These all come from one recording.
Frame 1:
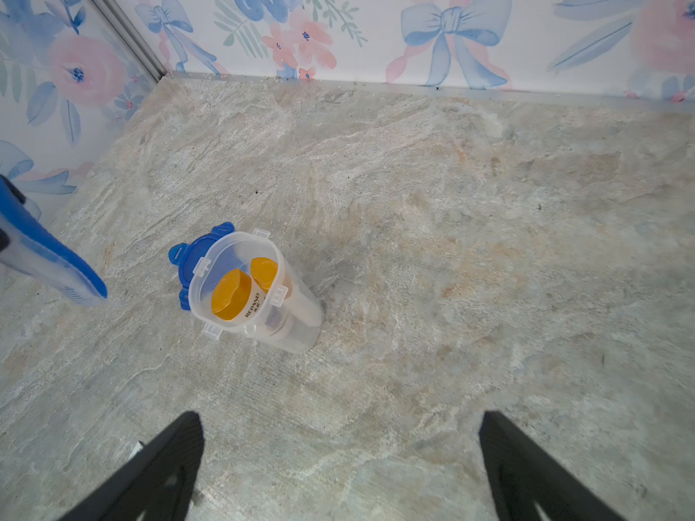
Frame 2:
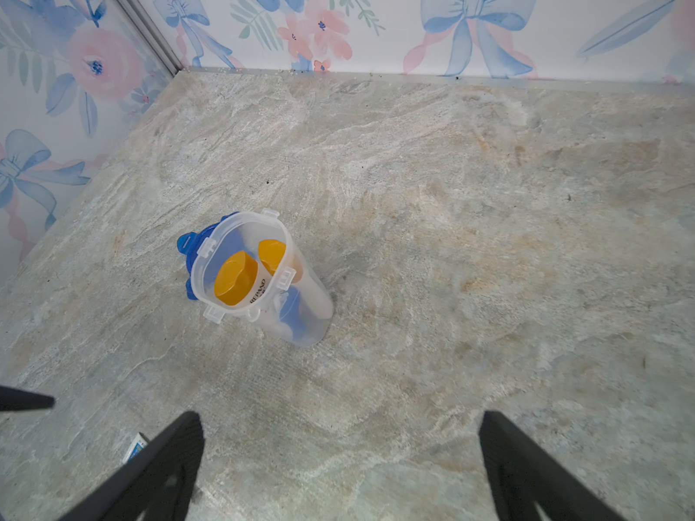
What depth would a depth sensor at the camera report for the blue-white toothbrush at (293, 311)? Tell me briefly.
24.2 cm from the camera.

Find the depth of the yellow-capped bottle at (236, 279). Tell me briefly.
Somewhere near 23.9 cm.

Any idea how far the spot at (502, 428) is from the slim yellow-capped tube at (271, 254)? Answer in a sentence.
I'd say 19.7 cm.

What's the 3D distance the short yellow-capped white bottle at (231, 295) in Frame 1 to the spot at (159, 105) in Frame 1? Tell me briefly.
Approximately 59.7 cm.

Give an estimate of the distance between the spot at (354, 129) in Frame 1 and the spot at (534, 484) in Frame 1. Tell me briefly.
Roughly 47.9 cm.

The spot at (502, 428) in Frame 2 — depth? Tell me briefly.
8.3 cm, roughly.

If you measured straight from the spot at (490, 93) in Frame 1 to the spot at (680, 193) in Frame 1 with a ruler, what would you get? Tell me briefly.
Around 25.7 cm.

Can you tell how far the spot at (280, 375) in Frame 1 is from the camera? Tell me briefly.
Close to 34.0 cm.

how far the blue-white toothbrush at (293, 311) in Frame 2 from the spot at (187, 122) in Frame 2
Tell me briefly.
roughly 52.6 cm

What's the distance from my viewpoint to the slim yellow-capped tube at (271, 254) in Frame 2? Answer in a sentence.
It's about 24.2 cm away.

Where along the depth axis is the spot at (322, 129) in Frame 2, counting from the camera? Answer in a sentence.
The depth is 47.8 cm.

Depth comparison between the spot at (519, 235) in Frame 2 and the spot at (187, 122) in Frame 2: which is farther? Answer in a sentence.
The spot at (187, 122) in Frame 2 is further.

